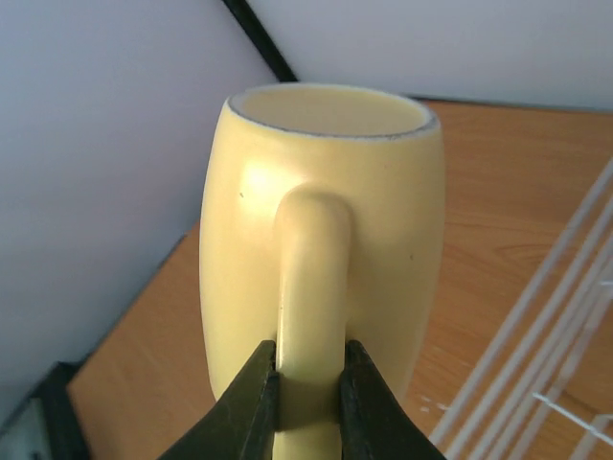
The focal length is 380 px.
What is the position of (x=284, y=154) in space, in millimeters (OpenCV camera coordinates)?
(-5, -16, 84)

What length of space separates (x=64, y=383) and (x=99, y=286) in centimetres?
17.7

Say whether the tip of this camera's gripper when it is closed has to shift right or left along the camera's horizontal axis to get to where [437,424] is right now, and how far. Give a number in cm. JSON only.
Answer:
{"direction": "right", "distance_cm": 11.7}

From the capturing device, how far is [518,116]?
469 millimetres

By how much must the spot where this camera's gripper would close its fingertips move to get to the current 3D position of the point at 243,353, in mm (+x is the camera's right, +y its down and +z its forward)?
(-19, 2, 9)

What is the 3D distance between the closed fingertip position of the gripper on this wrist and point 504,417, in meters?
0.30

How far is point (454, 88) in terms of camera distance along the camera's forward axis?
1.799ft

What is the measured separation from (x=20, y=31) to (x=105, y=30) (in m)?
0.11

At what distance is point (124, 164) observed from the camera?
0.67m

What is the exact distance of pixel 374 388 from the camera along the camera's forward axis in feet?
0.22

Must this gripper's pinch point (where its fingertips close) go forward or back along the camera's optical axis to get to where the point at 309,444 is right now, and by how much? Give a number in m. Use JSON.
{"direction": "back", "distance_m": 0.018}

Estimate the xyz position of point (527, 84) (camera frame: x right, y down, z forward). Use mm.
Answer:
(277, -180, 465)

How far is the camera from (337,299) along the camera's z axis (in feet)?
0.26

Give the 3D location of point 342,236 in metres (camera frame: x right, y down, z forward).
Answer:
(0.008, 0.002, 0.080)

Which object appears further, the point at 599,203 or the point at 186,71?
the point at 186,71

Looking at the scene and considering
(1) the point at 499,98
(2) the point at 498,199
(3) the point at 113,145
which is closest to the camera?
(2) the point at 498,199

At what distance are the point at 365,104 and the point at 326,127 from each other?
0.02m

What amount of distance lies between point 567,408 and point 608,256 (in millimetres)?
142

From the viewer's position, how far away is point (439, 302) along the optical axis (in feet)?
1.30

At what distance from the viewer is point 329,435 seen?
0.08 metres

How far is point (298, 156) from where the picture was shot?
0.08m

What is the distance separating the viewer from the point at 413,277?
101 mm

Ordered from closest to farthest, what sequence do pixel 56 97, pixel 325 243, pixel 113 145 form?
pixel 325 243 < pixel 56 97 < pixel 113 145

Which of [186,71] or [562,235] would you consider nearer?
[562,235]

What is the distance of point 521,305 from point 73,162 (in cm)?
67.4

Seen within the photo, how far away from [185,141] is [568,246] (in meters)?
0.64

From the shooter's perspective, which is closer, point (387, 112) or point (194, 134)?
point (387, 112)
